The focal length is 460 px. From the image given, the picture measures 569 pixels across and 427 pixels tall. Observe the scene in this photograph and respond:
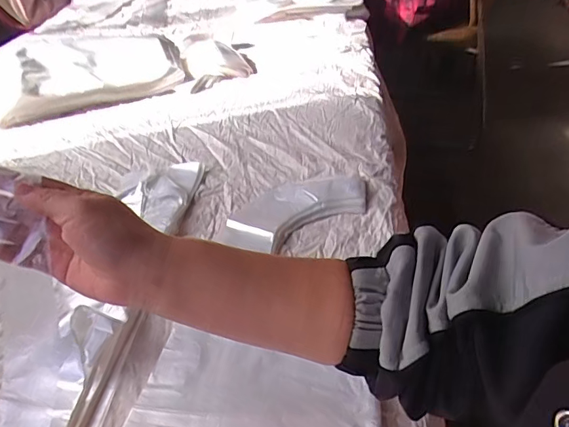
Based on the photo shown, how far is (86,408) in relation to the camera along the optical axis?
42.3cm

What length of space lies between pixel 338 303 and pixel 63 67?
2.780 feet

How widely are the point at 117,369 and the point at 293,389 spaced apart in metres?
0.177

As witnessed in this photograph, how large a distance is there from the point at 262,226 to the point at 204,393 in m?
0.214

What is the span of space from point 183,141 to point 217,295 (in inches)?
20.38

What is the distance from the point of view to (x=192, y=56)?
956 mm

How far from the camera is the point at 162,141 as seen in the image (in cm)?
77.7

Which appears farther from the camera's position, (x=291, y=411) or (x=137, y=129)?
(x=137, y=129)

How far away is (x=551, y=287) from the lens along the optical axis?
0.231 metres

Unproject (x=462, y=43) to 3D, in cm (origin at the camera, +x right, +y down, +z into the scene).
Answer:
(61.2, -58.5, 158.0)

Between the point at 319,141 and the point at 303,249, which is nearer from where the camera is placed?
the point at 303,249

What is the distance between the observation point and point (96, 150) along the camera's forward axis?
774mm

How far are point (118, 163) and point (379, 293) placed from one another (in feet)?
1.851

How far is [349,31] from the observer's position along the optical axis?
110.6 centimetres

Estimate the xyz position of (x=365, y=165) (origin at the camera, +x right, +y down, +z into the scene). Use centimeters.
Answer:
(11.7, -7.0, 66.5)

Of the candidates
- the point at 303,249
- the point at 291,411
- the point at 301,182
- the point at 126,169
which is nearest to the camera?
the point at 291,411

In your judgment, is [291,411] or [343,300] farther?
[291,411]

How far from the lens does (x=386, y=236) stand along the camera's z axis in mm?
562

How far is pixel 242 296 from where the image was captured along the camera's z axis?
0.297 metres

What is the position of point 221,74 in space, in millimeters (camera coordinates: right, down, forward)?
(-129, -284, 932)

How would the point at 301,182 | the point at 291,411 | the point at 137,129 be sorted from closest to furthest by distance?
1. the point at 291,411
2. the point at 301,182
3. the point at 137,129

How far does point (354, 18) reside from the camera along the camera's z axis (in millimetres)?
1152

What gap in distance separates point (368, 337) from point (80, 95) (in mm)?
778
